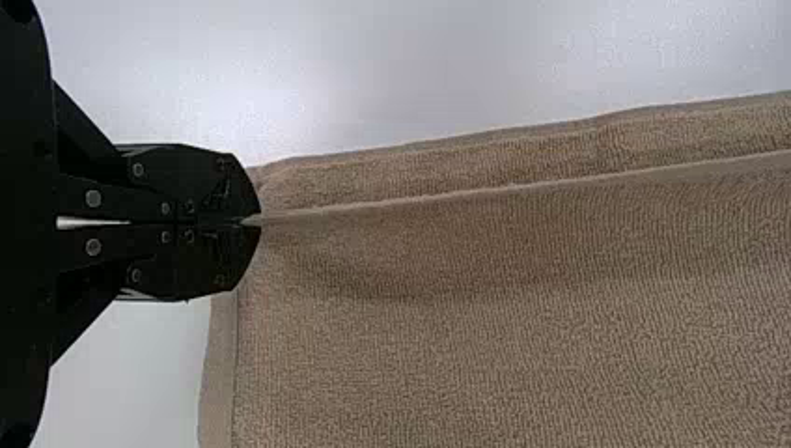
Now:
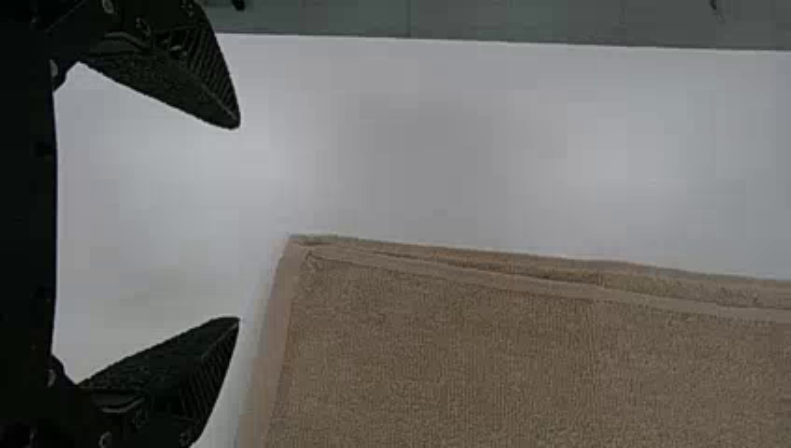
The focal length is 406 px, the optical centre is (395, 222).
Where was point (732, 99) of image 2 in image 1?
out of view
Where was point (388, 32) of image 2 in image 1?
out of view
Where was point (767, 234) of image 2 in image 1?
out of view
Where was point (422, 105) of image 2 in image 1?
out of view
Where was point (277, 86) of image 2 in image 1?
out of view
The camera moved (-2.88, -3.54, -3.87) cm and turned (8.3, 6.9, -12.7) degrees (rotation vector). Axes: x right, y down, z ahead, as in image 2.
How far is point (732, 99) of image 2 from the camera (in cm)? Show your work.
Match in image 1: out of view, so can't triangulate
Estimated depth ≈ 34.7 cm
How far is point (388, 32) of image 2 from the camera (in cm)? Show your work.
Match in image 1: out of view, so can't triangulate
Estimated depth ≈ 151.2 cm
